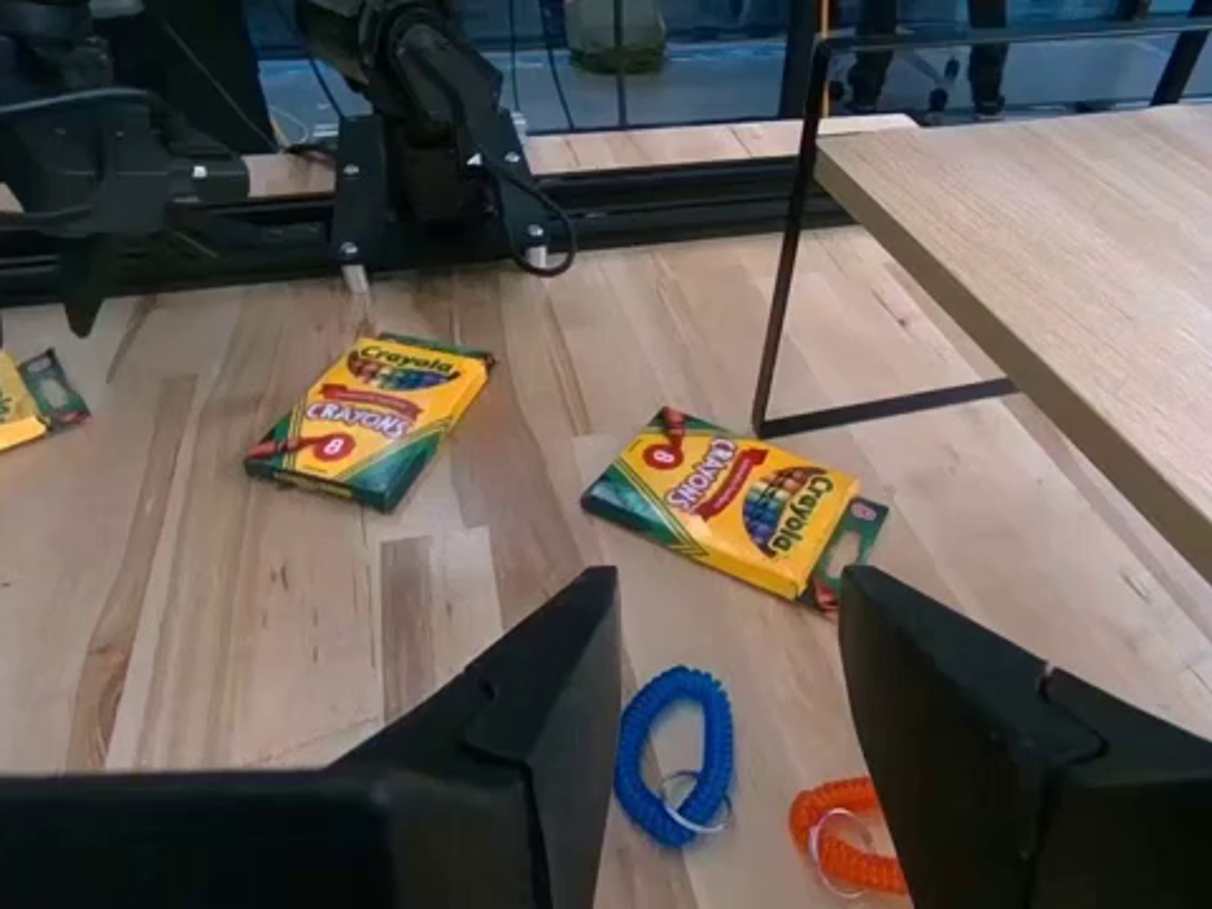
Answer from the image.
Using only one horizontal arrow key, which one, right or left, walks a crosshair from the blue coil at pixel column 683, row 683 onto the orange coil at pixel column 872, row 872?
Answer:
right
Imagine a barrier running down the right edge of the frame. Which would be nearer to it sideways, the orange coil at pixel column 872, row 872 or the blue coil at pixel column 683, row 683?
Answer:
the orange coil
If your eyes travel up the frame, which of the orange coil at pixel column 872, row 872 or the blue coil at pixel column 683, row 683 is the final one they meet?
Answer:
the blue coil
